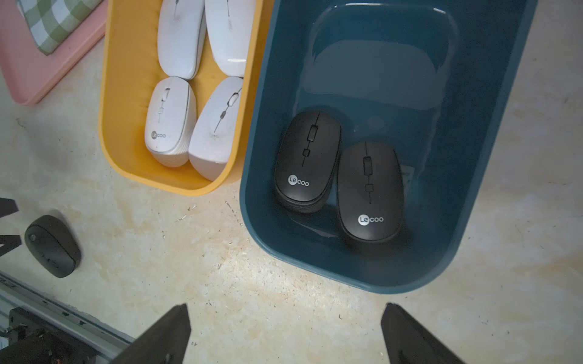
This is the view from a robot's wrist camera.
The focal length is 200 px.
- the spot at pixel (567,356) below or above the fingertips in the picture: below
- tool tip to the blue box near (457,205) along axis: 7.1 centimetres
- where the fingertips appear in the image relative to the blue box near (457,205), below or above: below
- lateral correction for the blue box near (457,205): right
